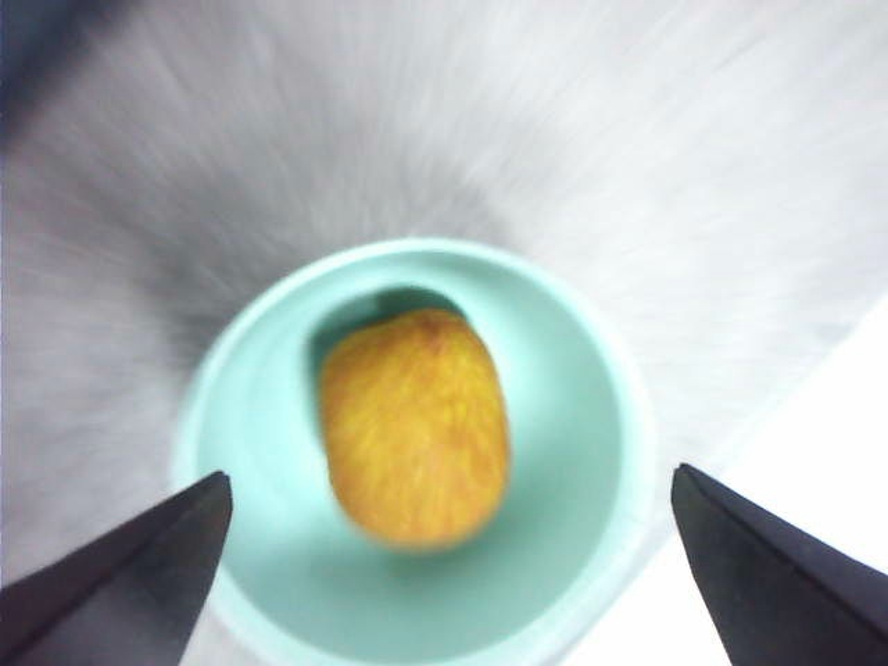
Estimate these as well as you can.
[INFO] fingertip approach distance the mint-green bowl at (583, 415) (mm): 58
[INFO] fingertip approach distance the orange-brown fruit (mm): 44
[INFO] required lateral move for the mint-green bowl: right
